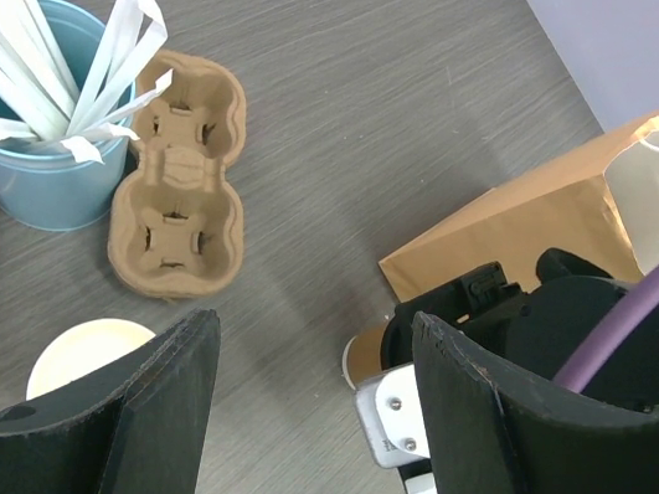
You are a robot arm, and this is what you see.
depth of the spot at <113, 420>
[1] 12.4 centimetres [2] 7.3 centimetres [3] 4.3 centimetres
2
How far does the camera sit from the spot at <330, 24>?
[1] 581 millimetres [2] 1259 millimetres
1
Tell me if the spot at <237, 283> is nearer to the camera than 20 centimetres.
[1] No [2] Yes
1
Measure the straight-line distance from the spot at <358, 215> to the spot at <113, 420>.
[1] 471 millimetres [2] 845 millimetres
1
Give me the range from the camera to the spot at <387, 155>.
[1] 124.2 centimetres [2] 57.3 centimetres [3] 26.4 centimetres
2
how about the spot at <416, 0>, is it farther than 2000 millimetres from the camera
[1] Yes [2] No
2
